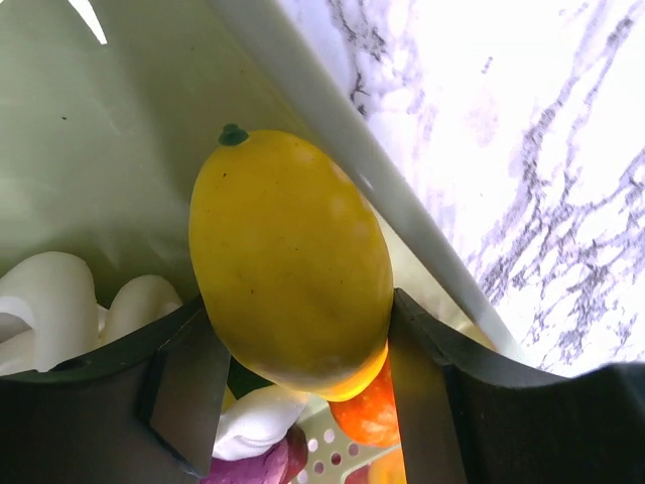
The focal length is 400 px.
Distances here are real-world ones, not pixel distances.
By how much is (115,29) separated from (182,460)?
0.11 meters

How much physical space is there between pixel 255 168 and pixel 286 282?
0.094 ft

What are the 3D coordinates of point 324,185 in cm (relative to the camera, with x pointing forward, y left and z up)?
(10.0, 0.0, 1.6)

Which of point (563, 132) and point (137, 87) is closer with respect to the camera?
point (137, 87)

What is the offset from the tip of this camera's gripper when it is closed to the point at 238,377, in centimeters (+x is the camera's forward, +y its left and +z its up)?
(0.9, 2.8, -3.4)

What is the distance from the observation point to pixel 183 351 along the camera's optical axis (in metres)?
0.09

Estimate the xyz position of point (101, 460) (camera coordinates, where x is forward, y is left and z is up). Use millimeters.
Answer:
(64, 37, -35)

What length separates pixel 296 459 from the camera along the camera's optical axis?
0.774ft

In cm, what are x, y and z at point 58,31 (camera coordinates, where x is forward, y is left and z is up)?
(9.8, 6.7, 5.4)

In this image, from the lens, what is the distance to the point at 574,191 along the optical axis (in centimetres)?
20.1

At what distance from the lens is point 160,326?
9.8cm

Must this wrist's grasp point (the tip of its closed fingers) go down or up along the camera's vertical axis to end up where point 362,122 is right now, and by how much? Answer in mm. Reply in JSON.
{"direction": "up", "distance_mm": 63}

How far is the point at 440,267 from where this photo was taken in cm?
21.5

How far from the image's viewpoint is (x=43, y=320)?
11.6cm

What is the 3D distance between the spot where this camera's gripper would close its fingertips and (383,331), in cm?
3.9

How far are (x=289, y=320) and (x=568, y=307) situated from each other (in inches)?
10.76

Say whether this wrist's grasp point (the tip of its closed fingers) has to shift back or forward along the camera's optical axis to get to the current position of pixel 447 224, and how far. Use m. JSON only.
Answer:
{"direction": "forward", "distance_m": 0.043}

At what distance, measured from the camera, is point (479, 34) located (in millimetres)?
131

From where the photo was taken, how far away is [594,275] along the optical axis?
0.27 m

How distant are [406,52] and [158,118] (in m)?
0.08

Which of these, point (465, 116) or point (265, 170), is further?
point (465, 116)

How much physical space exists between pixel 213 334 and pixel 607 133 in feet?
0.63

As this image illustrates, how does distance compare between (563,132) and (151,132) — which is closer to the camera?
(151,132)

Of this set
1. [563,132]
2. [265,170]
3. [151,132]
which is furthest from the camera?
[563,132]

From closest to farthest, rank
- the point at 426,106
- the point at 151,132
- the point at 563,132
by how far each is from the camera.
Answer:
the point at 151,132
the point at 426,106
the point at 563,132

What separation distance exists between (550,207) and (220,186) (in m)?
0.18

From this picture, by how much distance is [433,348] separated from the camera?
86 millimetres
